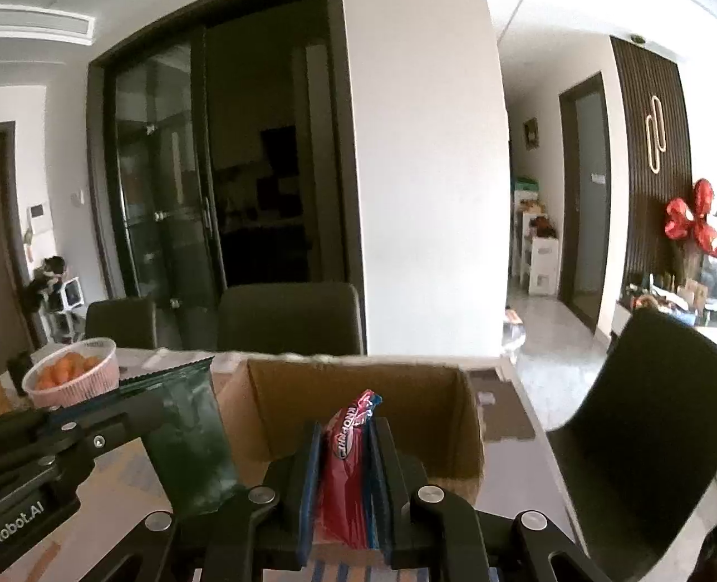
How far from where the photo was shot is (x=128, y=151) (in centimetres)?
153.5

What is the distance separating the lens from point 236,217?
1629 mm

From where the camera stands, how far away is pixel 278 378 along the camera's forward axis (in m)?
0.355

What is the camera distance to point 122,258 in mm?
1720

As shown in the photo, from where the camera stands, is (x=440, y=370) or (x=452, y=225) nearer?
(x=440, y=370)

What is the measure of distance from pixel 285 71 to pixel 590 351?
2600 mm

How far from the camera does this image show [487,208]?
49.74 inches

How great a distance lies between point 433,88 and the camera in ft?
3.780

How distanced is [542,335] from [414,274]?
159.4 centimetres

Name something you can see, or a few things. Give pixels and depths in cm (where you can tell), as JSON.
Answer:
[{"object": "dark packet", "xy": [189, 443]}, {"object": "red packet", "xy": [348, 471], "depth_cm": 9.6}, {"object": "cardboard box", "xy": [278, 404], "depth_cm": 36.6}]

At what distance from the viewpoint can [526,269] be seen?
11.065 ft

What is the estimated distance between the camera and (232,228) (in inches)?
64.81

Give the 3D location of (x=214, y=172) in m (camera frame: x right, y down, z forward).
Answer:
(-0.710, -0.617, 1.549)

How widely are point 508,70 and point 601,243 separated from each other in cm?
199.6

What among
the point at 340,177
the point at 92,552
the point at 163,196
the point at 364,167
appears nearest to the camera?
the point at 92,552

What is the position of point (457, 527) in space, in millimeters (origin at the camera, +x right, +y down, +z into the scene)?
(22, 50, 59)

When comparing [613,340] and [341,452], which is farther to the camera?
[613,340]

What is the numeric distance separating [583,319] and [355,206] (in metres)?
2.443
